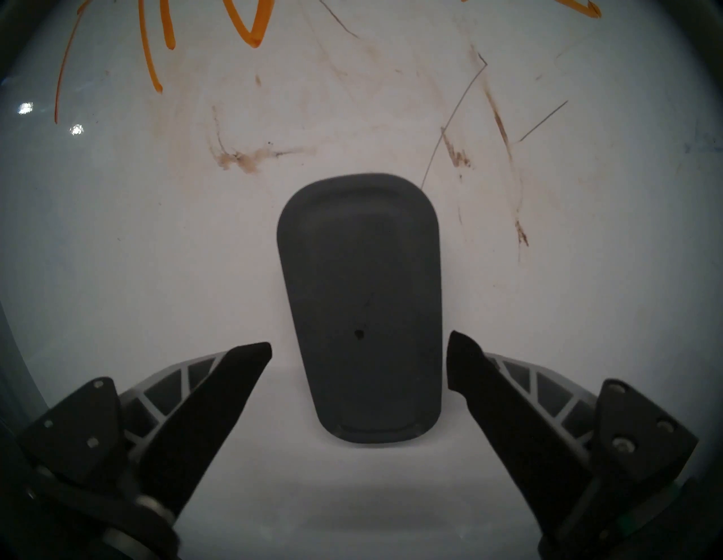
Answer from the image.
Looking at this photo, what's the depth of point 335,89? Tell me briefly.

Close to 99 mm.

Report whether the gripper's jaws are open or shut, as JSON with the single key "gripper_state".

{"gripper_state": "open"}

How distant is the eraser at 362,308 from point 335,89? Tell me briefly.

I'd say 85 mm.

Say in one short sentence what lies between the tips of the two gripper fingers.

A dark grey, rounded object lies between the fingertips.

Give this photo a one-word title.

Reach

